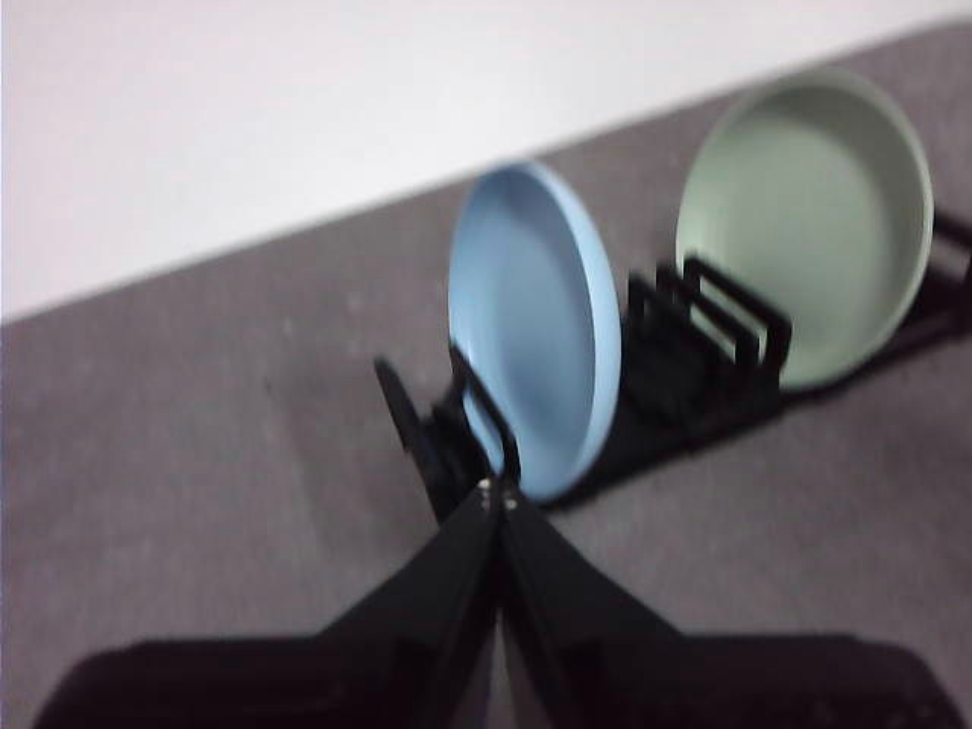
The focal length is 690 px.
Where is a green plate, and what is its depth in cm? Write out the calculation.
Pixel: (808, 196)
Endpoints: (729, 112), (900, 318)
Size in the image = √((900 - 729)² + (318 - 112)²) = 268 px
Actual size ≈ 18.2 cm
Depth = focal length · actual size / size in the image = 690 · 18.2 / 268 = 46.9 cm
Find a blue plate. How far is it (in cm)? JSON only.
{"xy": [535, 322], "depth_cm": 43.4}
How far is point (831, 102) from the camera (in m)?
0.438
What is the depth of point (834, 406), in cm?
46.2
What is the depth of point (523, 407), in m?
0.448
